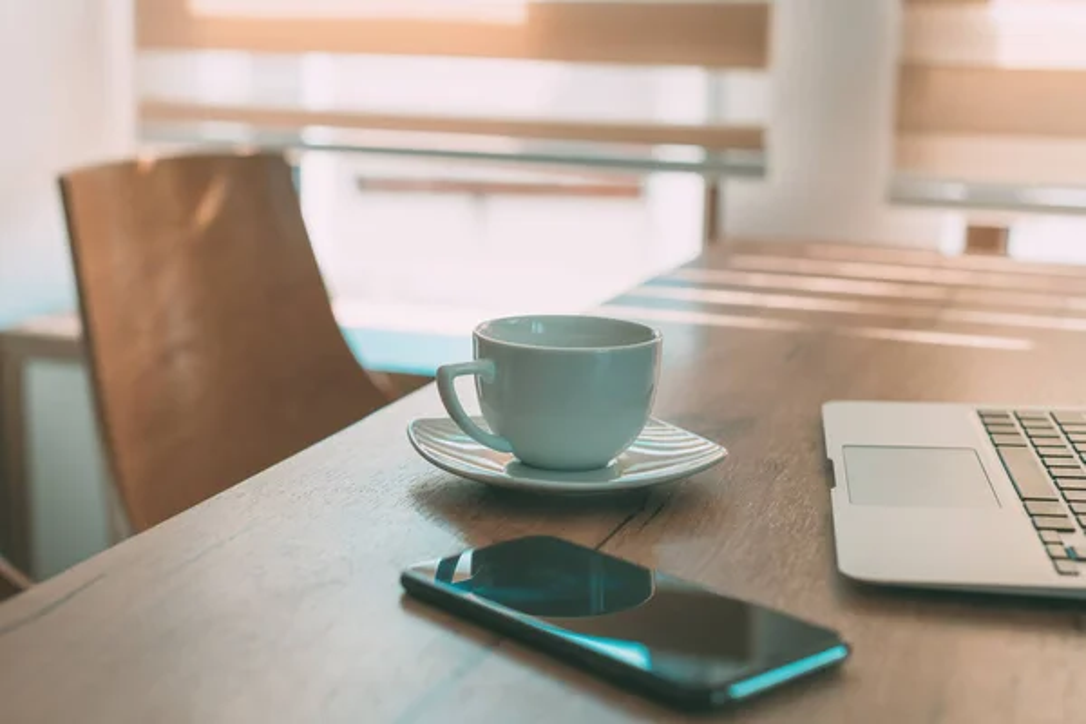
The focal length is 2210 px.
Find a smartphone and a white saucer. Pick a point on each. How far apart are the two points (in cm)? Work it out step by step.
Smartphone: at (628, 621), depth ≈ 75.4 cm
White saucer: at (618, 476), depth ≈ 89.7 cm
Difference across the image ≈ 4.2 cm
Depth difference = 89.7 − 75.4 = 14.3 cm
Distance = √(difference across the image² + depth difference²) = √(4.2² + 14.3²) = 14.9 cm
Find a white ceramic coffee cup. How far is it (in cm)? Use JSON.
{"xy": [558, 388], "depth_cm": 88.9}
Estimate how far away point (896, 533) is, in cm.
84.1
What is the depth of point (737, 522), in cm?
87.9
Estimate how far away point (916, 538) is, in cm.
83.4
